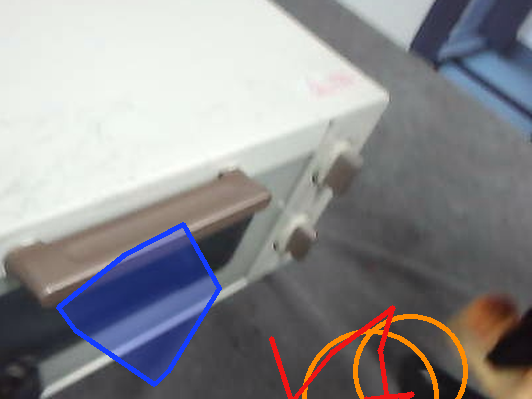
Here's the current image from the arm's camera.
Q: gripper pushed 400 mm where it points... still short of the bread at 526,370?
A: no
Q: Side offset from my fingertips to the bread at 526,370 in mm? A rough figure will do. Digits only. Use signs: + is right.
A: 207
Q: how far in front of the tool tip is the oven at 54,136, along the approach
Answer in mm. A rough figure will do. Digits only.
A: 168
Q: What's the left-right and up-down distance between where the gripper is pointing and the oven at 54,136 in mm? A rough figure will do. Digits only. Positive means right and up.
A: (-78, 14)
